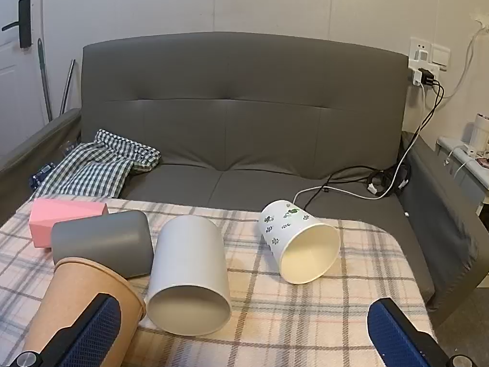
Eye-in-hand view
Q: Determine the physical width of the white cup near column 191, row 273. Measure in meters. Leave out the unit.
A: 0.065
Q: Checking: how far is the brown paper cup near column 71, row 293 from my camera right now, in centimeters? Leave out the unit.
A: 17.9
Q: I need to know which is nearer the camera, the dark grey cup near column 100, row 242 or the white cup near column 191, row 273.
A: white cup
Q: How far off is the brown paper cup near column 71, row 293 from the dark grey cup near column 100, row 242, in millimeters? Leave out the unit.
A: 88
